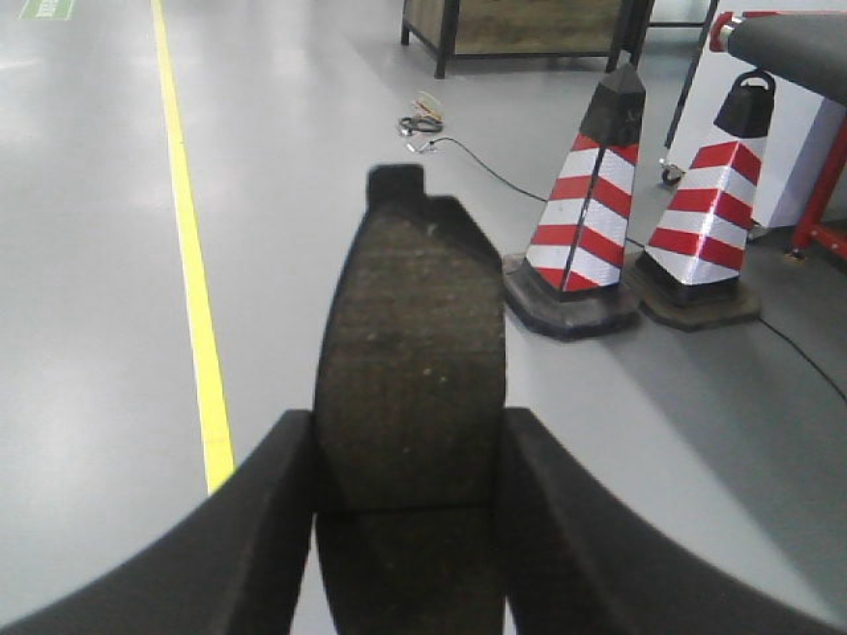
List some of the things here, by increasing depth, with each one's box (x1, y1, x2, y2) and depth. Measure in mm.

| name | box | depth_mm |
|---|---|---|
| red white traffic cone | [503, 65, 646, 340] | 1746 |
| red white traffic cone | [626, 70, 776, 331] | 1849 |
| wooden box | [402, 0, 633, 78] | 3396 |

